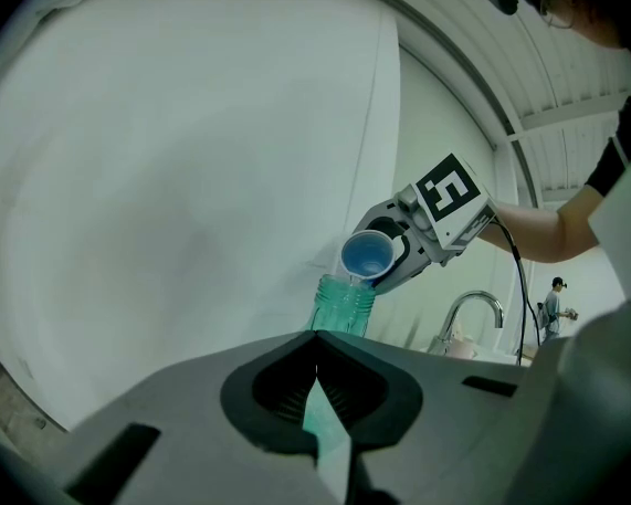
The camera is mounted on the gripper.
> Find a jar. Give the pixel, then the depth in mm. Answer can't see it if you can't see it.
(342, 305), 156 millimeters
> Locate any cup and estimate the distance from the camera (mm). Answer can't see it if you can't see it.
(367, 259), 238 millimeters
